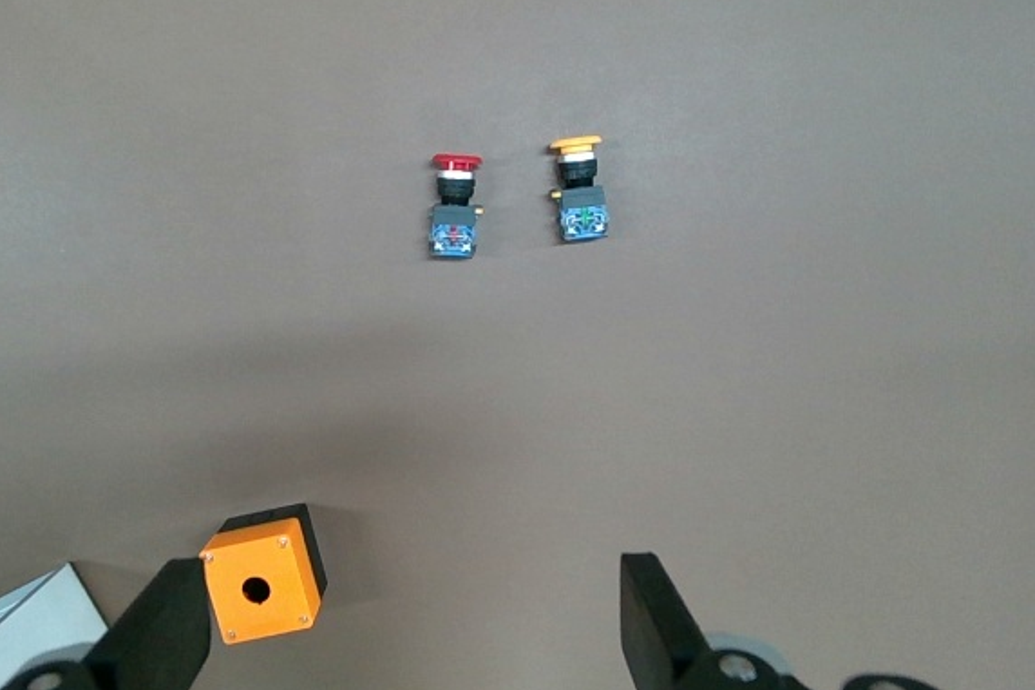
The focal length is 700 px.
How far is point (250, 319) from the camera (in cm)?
56.6
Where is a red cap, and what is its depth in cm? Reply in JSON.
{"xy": [446, 160], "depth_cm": 52.3}
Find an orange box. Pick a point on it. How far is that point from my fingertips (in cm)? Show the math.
Where the fingertips would meet: at (414, 567), depth ≈ 16.4 cm
Orange box: at (265, 564), depth ≈ 52.6 cm
Ahead = object depth − fingertip depth = 52.6 − 16.4 = 36.2 cm
Right of the fingertips ≈ -13.6 cm
Down from the fingertips ≈ 13.0 cm
Straight-line distance = √(ahead² + right² + down²) = √(36.2² + (-13.6)² + 13.0²) = 40.8 cm
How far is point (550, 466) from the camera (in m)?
0.580
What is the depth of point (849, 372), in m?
0.567
